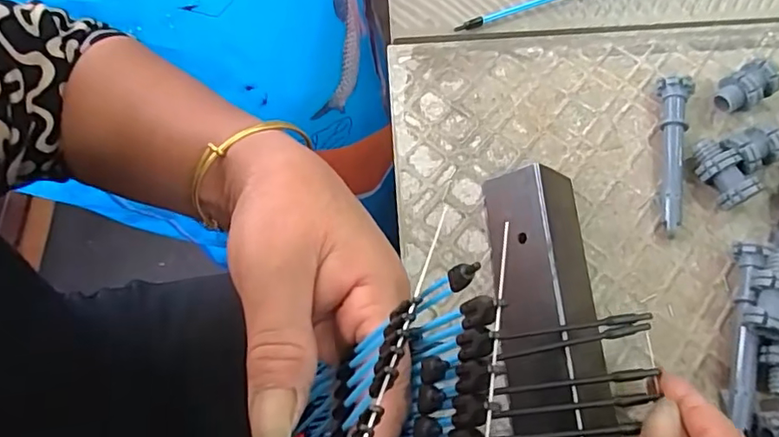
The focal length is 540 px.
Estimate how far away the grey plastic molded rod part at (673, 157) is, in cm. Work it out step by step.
Endpoints: (674, 76), (674, 236)
Physical span ≈ 9.0 cm
Apparent span = 236 - 76 = 160 px
Distance from the camera = focal length * physical span / apparent span = 540 * 9.0 / 160 = 30.4 cm
